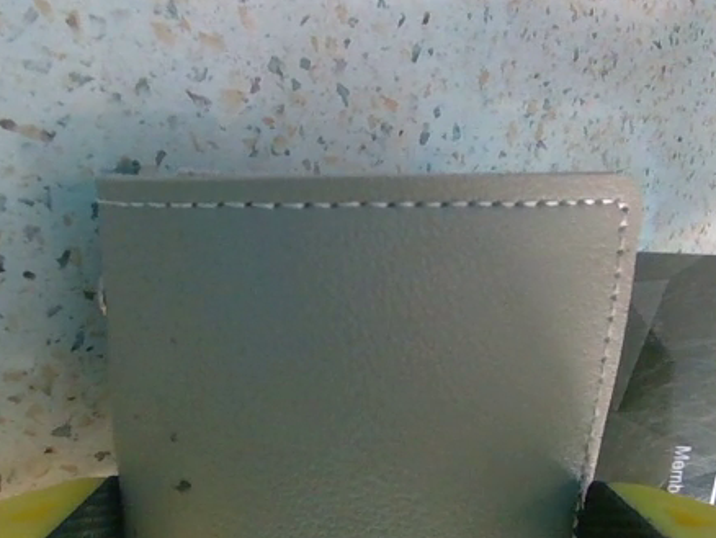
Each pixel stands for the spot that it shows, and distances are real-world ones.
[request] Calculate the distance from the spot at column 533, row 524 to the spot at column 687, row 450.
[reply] About 0.026 m.
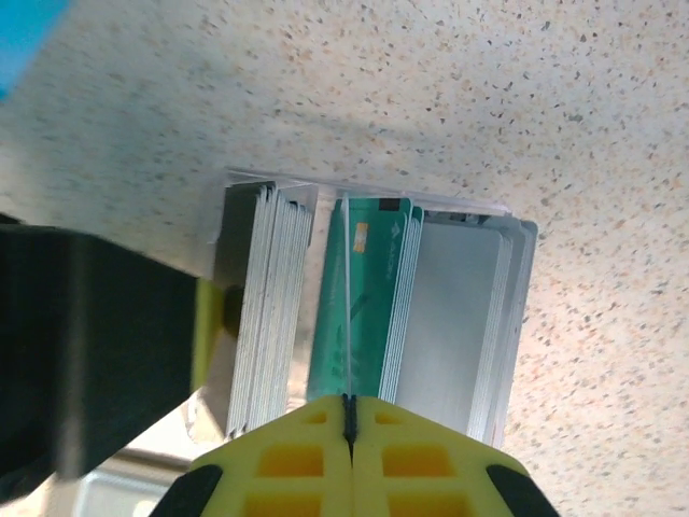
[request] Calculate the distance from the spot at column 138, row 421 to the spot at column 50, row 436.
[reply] About 0.019 m.
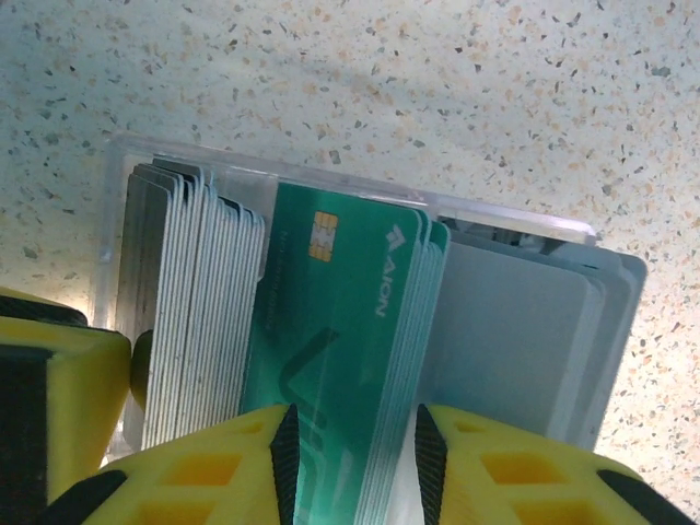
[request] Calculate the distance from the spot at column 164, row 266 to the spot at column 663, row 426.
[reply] About 0.210 m.
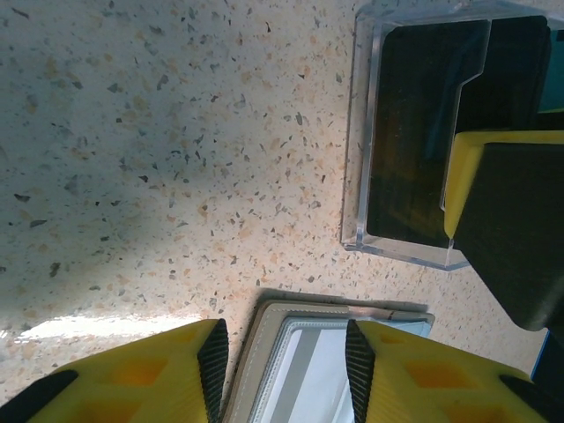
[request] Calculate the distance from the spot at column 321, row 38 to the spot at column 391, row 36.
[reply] About 0.032 m.
